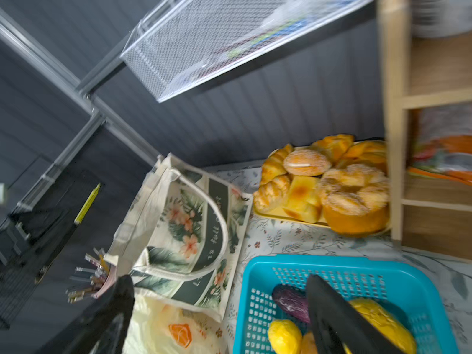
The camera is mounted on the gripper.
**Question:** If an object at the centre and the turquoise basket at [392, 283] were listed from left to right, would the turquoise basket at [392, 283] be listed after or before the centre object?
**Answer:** After

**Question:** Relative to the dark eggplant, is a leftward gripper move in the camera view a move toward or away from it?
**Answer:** Away from

